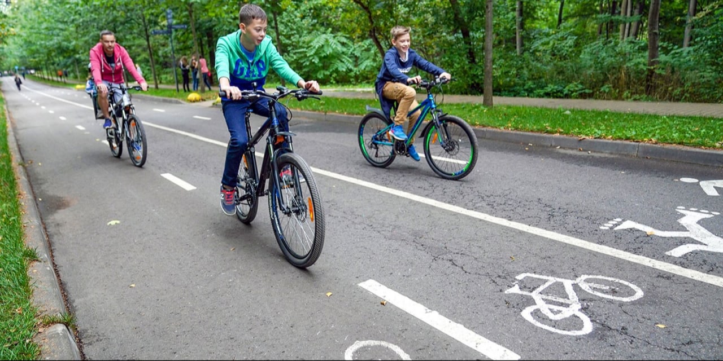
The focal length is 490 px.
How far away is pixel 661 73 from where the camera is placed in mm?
12617

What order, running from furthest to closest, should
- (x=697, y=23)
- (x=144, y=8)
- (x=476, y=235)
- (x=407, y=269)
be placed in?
(x=144, y=8)
(x=697, y=23)
(x=476, y=235)
(x=407, y=269)

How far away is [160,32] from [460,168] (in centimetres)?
2288

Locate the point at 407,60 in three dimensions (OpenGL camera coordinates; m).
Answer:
(0.65, 1.69, -6.88)

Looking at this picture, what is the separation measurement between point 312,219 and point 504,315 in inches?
59.6

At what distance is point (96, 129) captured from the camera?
1409 centimetres

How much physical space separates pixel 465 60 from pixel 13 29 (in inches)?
602

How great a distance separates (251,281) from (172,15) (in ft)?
85.1

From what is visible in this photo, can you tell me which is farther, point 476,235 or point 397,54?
point 397,54

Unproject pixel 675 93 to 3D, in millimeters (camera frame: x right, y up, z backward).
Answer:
(7878, 2177, -12312)

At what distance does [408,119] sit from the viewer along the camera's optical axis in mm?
7004

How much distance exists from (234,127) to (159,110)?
654 inches

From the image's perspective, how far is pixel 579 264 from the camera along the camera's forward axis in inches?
149

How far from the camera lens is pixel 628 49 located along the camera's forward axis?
14.4 meters

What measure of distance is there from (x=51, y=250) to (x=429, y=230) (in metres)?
3.62

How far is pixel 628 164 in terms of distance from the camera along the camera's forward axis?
22.8ft

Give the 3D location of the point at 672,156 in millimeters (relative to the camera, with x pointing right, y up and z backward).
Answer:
(4488, 346, -7078)

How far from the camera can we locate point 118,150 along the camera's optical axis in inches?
362

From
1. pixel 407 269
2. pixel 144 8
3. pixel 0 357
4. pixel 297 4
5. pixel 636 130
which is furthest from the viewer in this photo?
pixel 144 8

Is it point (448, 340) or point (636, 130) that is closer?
point (448, 340)

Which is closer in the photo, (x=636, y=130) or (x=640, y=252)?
(x=640, y=252)

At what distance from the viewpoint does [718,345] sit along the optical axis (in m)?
2.73

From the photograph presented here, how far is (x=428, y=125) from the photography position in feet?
21.9
